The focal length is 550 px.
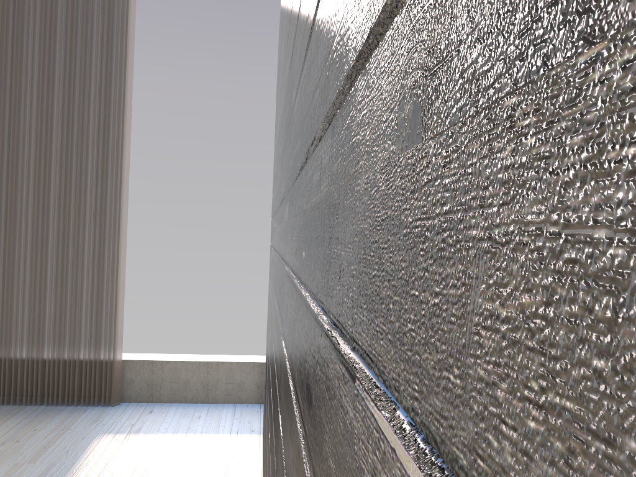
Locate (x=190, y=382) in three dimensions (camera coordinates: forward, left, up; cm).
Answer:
(338, 78, -89)

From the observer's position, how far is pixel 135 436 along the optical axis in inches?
110

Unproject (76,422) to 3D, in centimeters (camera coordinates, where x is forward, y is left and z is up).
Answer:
(298, 131, -99)

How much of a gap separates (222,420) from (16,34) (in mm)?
2517

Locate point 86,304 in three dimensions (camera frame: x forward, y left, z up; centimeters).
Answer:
(323, 136, -39)

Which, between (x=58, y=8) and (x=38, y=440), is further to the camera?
(x=58, y=8)

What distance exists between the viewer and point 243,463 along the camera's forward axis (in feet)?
8.31

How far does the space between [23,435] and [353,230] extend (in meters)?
3.08

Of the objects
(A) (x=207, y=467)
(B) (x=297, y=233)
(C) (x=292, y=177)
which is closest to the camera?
(B) (x=297, y=233)

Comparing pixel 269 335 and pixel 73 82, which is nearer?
pixel 269 335

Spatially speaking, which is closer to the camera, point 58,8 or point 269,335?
point 269,335

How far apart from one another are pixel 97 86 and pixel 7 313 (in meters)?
1.43

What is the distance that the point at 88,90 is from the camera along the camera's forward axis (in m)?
3.23

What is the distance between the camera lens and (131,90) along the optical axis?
3.30 metres

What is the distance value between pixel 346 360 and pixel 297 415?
1.08ft

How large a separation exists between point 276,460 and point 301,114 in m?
0.65

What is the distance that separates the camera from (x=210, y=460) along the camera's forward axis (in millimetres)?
2551

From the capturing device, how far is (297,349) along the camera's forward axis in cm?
57

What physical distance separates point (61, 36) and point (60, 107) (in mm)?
415

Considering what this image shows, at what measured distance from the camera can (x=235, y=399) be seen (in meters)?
3.41

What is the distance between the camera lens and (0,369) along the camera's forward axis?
10.5ft

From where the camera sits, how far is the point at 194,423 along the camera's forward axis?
3027 millimetres

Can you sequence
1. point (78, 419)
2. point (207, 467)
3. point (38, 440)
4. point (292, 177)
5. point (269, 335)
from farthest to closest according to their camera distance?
point (78, 419) > point (38, 440) > point (207, 467) > point (269, 335) > point (292, 177)
